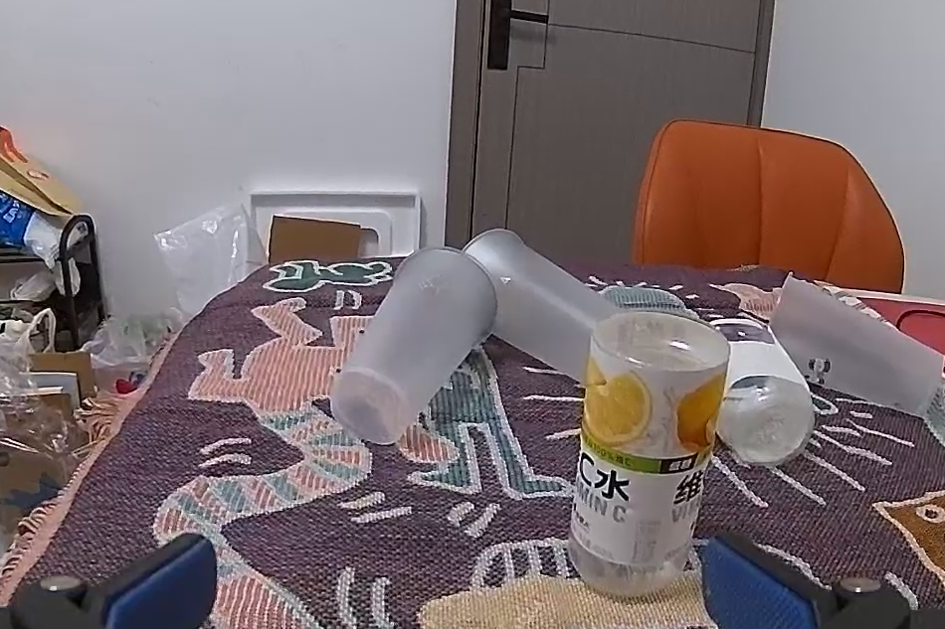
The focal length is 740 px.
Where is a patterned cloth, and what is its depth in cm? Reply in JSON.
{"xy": [401, 590], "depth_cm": 32.6}
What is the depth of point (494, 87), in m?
1.785
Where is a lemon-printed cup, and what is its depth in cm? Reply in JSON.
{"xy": [656, 370], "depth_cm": 27.7}
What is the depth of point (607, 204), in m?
1.934
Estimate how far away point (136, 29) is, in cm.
162.6
